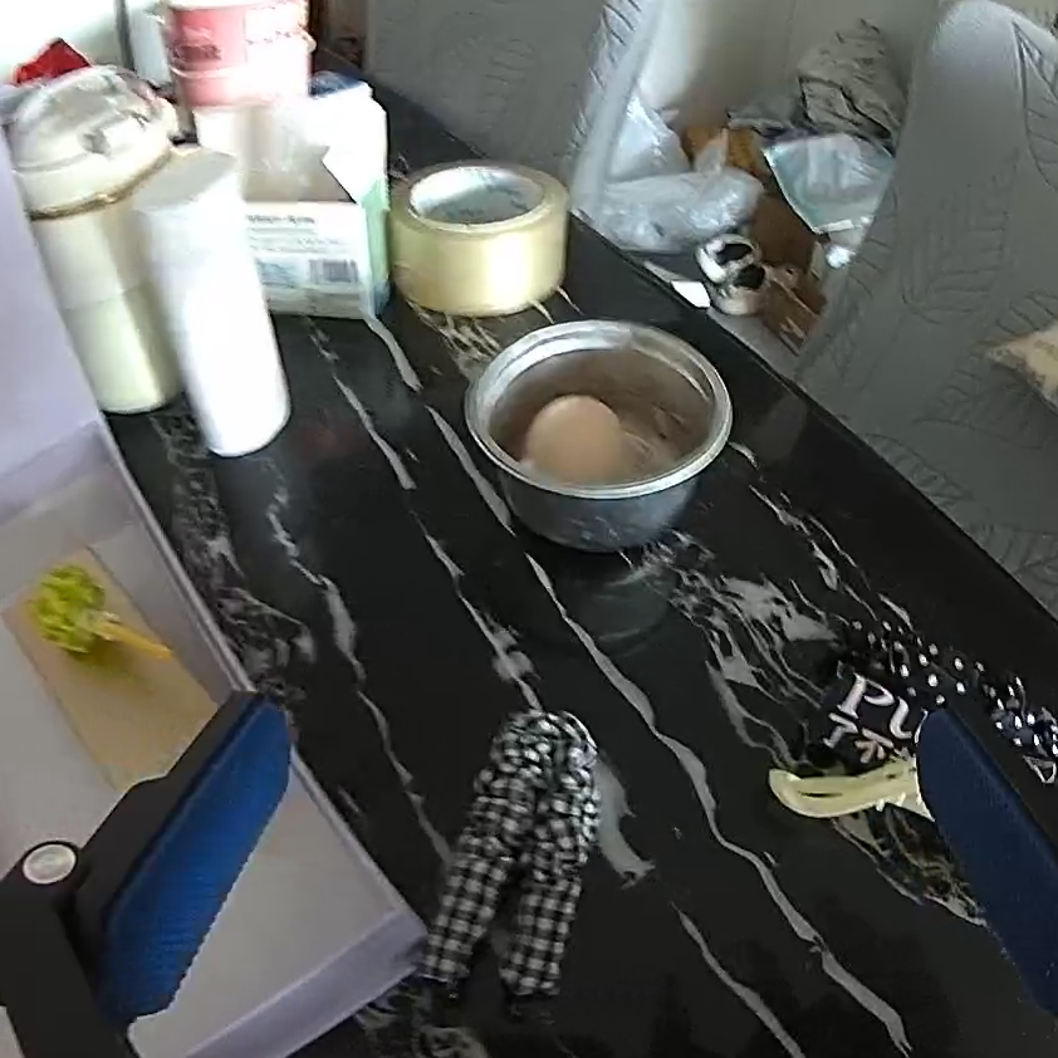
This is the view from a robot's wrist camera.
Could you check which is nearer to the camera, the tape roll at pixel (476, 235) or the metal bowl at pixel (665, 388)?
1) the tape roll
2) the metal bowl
2)
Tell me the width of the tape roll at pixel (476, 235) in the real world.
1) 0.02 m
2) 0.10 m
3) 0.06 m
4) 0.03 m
2)
